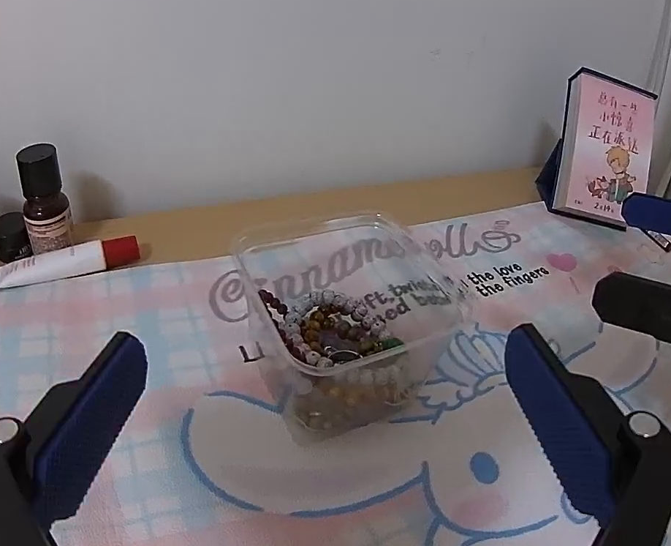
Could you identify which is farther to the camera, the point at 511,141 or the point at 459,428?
the point at 511,141

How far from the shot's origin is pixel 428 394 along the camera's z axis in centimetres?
24.6

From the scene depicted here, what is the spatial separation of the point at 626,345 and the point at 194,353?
0.31 meters

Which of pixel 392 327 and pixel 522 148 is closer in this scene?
pixel 392 327

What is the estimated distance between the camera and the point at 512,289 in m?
0.34

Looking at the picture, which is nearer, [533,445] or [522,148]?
[533,445]

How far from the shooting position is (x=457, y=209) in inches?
16.72

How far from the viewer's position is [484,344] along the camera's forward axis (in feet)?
0.93

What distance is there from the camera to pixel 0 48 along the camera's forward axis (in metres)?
0.23

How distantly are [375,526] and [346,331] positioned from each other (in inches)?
4.45

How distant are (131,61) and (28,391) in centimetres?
24.3

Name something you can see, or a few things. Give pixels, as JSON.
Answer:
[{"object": "clear square plastic box", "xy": [346, 307]}]

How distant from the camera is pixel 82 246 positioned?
278 millimetres

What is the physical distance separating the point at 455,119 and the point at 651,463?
457 millimetres

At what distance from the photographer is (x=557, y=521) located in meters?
0.18

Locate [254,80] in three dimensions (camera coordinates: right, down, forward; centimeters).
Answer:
(-6.7, -15.7, 34.2)

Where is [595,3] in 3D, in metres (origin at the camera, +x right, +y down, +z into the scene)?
(0.357, -0.348, 0.451)

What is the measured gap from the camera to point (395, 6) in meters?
0.35
